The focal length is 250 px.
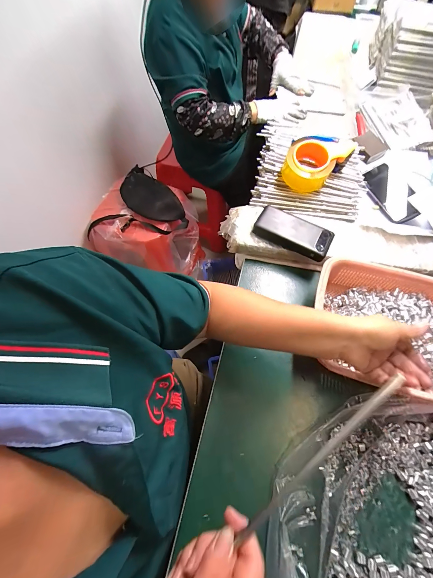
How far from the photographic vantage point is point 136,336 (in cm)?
22.1

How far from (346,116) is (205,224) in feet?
2.216

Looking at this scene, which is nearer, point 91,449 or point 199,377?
point 91,449

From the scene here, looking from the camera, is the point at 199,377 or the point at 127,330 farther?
the point at 199,377

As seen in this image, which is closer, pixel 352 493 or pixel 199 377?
pixel 352 493

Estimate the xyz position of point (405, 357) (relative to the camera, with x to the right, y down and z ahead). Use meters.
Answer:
(0.261, 0.094, 0.346)

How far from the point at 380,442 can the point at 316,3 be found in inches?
63.08

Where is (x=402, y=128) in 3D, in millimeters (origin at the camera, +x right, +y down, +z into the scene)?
(536, -464, 723)

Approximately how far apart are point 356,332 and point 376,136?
0.660 meters

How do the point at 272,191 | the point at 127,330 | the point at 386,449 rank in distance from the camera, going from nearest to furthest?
1. the point at 127,330
2. the point at 386,449
3. the point at 272,191

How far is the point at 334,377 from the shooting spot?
1.426 feet

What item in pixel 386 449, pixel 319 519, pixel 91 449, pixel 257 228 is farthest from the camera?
pixel 257 228

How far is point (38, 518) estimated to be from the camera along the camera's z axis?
0.147 m

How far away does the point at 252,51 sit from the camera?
0.902 m

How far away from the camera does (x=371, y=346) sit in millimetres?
321

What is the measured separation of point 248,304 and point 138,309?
171mm

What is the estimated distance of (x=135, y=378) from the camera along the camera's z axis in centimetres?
22.8

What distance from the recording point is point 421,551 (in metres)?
0.341

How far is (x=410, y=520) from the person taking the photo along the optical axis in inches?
14.12

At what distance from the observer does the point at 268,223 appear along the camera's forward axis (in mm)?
514

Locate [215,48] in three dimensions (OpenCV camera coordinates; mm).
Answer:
(-2, -641, 668)

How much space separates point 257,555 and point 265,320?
233 millimetres

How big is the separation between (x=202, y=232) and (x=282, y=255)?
2.679ft
